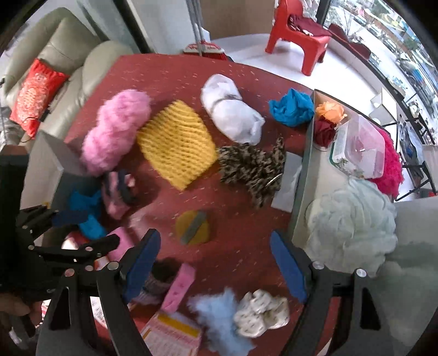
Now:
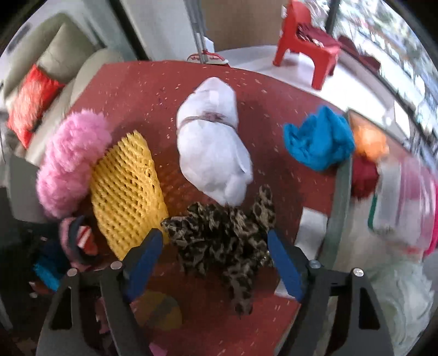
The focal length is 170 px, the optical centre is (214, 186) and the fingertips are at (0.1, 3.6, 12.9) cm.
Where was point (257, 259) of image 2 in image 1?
[267, 180]
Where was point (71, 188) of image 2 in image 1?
[121, 144]
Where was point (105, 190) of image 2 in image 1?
[154, 141]
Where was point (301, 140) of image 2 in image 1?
[280, 109]
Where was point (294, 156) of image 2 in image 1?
[276, 118]
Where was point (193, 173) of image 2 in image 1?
[231, 128]
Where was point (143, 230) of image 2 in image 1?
[196, 160]
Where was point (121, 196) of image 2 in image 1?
[171, 143]
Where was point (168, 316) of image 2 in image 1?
[199, 229]
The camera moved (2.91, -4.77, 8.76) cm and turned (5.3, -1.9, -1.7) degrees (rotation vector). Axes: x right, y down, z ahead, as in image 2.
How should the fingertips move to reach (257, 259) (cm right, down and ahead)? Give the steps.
Same point in image 1: (267, 180)
Lens distortion: too large to triangulate
Depth ≈ 11.2 cm
Right of the camera ≈ 3.1 cm
Down from the camera ≈ 5.3 cm
From the fingertips = (right, down, depth) − fingertips = (3.1, 5.3, 11.2) − (0.1, 3.6, 12.9) = (3.0, 1.7, -1.7) cm
Between the fingers? maybe
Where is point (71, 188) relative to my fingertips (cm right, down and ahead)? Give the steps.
Same point in image 1: (121, 144)
Lens distortion: too large to triangulate
Depth ≈ 13.6 cm
Right of the camera ≈ -15.7 cm
Down from the camera ≈ 0.1 cm
From the fingertips = (right, down, depth) − fingertips = (-15.7, 0.1, 13.6) − (0.1, 3.6, 12.9) = (-15.8, -3.5, 0.7) cm
Between the fingers? no
